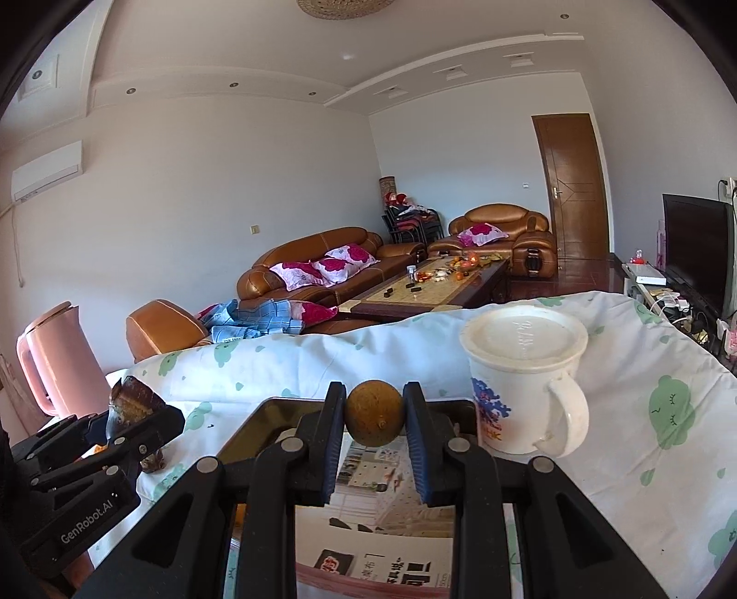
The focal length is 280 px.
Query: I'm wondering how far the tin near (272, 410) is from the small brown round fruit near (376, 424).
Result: Roughly 7.7 in.
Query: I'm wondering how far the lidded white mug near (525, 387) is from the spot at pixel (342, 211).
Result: Roughly 153.8 in.
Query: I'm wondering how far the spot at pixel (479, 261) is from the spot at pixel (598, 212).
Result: Roughly 107.5 in.
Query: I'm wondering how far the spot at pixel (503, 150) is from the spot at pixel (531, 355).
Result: Roughly 166.2 in.
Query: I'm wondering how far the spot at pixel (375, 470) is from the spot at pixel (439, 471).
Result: Roughly 6.3 in.
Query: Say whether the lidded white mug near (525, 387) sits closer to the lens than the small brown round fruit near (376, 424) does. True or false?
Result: False.
